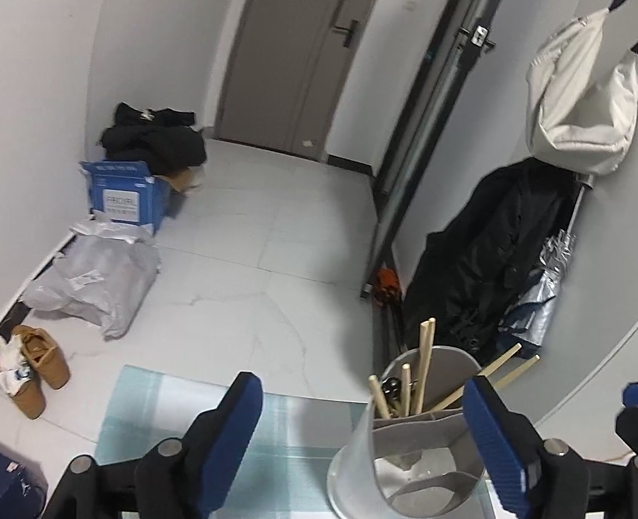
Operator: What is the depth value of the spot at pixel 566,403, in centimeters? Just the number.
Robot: 39.1
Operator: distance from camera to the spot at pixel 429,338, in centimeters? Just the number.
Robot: 21.1
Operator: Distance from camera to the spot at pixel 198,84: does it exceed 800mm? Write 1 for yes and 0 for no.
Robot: 1
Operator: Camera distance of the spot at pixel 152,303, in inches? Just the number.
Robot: 37.9
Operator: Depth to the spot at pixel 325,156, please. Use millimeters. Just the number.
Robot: 2437
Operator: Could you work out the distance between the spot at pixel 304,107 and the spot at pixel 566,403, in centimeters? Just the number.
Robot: 233.1
